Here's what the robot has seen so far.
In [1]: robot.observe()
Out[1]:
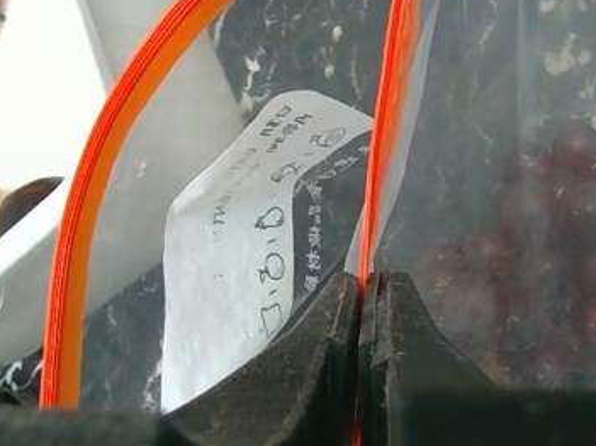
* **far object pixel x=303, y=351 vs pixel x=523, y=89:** pixel x=523, y=89
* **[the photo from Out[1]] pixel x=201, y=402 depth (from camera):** 8.6cm
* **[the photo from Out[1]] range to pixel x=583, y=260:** 33.3cm
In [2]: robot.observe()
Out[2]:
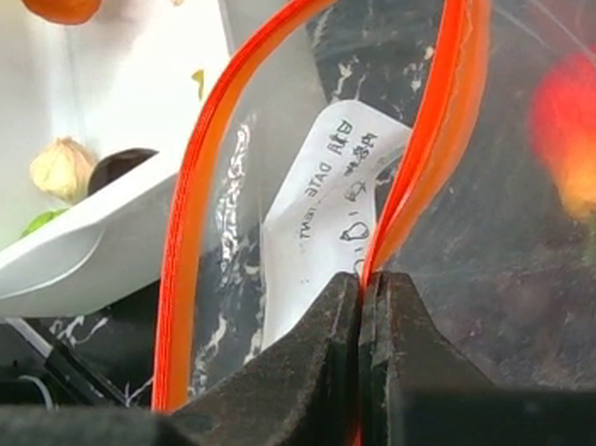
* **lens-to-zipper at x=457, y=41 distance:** 14.4cm
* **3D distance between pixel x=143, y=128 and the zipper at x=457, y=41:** 46.8cm
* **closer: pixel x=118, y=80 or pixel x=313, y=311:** pixel x=313, y=311
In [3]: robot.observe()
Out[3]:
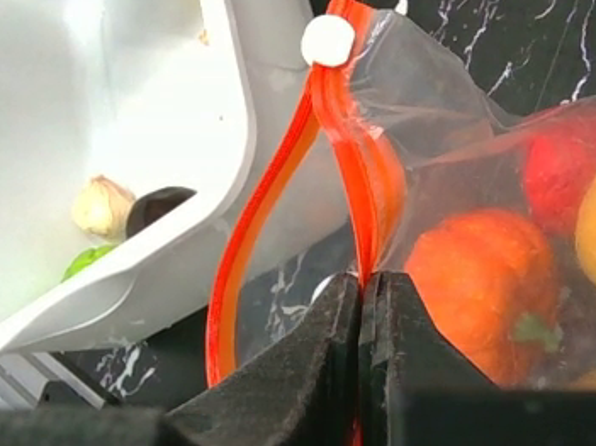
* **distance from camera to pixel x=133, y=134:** 65.5cm
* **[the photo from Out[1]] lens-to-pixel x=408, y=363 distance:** 9.4cm
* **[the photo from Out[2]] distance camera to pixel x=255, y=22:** 40.4cm
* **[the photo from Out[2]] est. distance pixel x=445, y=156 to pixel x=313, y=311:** 4.2cm
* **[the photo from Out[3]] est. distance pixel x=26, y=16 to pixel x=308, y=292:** 38.5cm
